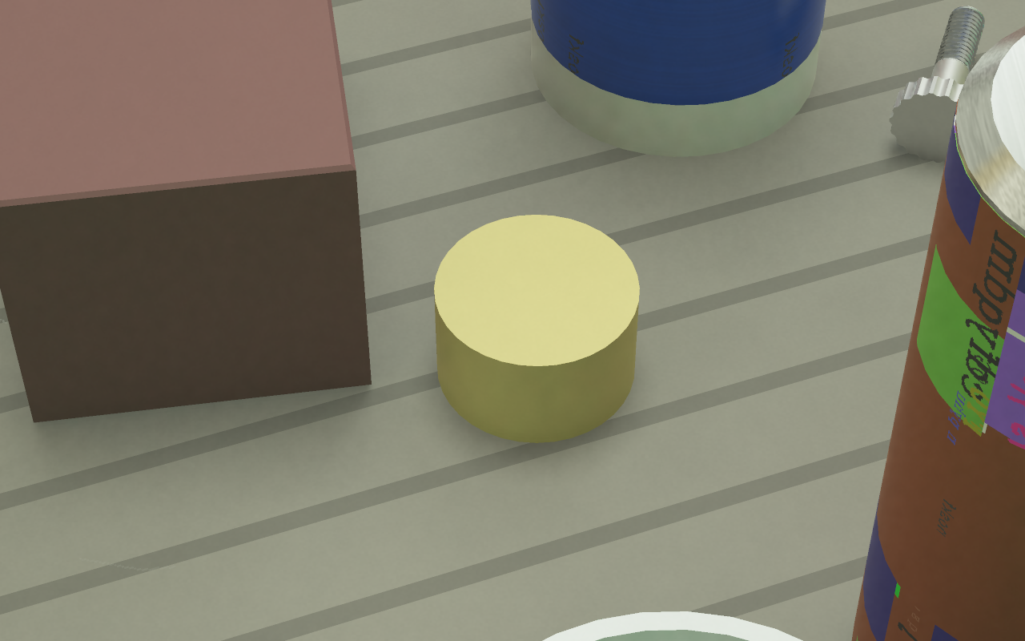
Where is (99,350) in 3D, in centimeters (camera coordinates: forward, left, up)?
(42.2, 7.7, -0.6)

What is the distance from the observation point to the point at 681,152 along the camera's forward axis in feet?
1.586

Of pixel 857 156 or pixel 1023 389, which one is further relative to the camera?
pixel 857 156

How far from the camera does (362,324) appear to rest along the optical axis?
0.428m

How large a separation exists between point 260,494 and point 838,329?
0.119 m

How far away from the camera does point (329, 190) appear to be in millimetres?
400

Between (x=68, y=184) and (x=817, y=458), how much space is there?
5.83 inches

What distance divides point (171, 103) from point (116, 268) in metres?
0.031

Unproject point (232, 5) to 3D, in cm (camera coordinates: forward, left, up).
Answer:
(42.6, 5.3, 5.9)

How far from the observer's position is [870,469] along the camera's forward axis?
428 millimetres

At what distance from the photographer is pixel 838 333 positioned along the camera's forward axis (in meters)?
0.451

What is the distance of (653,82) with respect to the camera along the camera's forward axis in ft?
1.539

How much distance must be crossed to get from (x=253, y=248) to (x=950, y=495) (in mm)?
140

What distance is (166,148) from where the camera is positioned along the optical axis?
0.400m

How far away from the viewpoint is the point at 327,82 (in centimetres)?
41.1

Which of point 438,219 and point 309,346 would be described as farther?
point 438,219

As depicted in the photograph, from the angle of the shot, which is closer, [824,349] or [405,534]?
[405,534]
